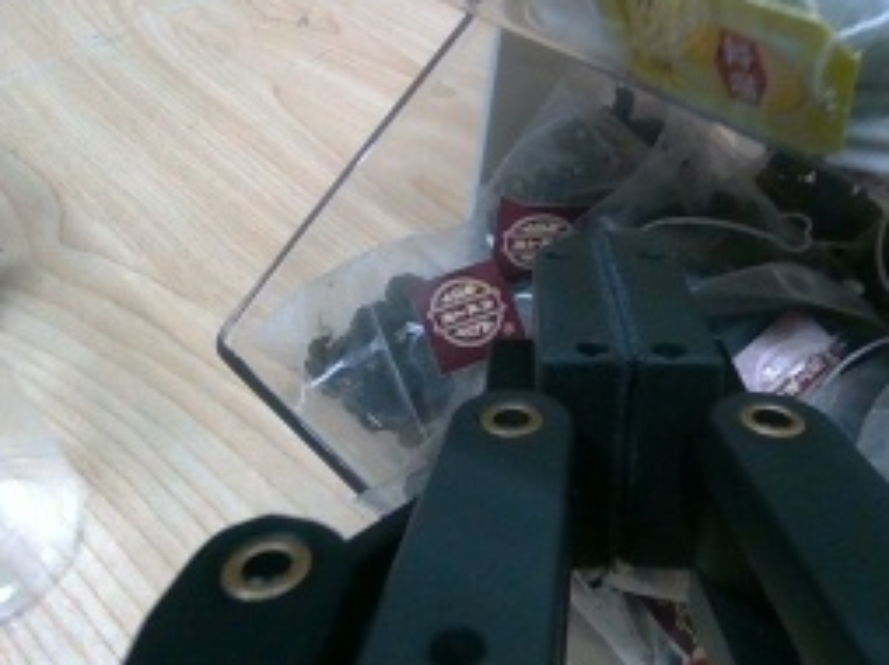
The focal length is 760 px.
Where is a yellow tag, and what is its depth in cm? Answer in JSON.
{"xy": [740, 54], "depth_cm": 8.7}
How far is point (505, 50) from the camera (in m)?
0.168
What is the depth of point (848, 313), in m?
0.130
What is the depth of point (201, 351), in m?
0.239
